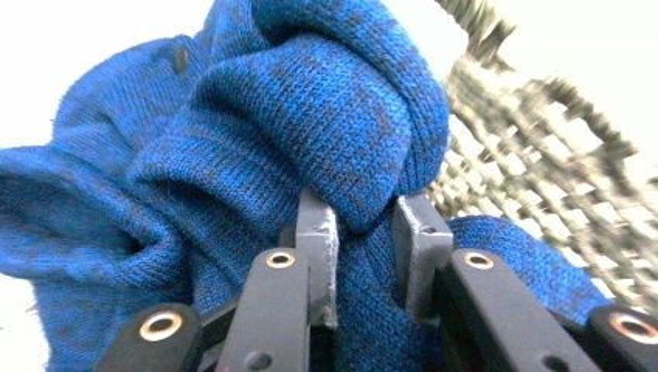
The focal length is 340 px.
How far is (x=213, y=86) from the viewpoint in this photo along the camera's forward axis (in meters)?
0.09

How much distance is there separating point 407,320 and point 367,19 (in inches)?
2.89

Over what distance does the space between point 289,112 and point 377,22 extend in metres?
0.03

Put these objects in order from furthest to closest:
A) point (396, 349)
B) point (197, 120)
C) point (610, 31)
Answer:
point (610, 31) → point (197, 120) → point (396, 349)

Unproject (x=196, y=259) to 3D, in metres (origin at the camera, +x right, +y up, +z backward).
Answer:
(-0.046, -0.026, -0.118)

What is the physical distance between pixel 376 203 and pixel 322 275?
0.92 inches

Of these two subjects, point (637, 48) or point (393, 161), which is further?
point (637, 48)

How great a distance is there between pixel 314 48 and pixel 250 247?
60mm

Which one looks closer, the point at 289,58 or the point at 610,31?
the point at 289,58

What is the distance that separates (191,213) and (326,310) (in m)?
0.05

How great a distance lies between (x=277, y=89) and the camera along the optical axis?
8.3 centimetres

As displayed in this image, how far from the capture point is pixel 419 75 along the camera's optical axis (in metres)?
0.08

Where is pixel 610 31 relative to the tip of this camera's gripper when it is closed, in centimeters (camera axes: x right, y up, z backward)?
(22.7, 13.6, -16.7)

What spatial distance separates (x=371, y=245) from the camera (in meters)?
0.09

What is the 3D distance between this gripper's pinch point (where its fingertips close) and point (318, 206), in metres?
0.03

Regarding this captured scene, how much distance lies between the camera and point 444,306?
74mm

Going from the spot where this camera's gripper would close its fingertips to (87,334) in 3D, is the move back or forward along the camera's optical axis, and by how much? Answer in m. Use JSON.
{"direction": "forward", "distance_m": 0.021}

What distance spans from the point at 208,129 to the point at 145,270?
0.166 feet

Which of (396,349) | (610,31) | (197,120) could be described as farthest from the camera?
(610,31)

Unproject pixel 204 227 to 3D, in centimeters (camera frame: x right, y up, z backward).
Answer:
(-3.9, -1.3, -10.5)

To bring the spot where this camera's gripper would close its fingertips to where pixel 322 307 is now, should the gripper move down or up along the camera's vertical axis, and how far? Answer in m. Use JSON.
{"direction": "down", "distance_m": 0.023}

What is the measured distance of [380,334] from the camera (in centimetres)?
8.1

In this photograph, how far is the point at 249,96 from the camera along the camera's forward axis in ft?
0.28

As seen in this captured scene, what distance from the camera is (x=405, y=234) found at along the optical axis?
8.3 cm

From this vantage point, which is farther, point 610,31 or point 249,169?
point 610,31

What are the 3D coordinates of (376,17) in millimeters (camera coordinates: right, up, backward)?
(12, 41, -82)

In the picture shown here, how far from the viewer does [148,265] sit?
107mm
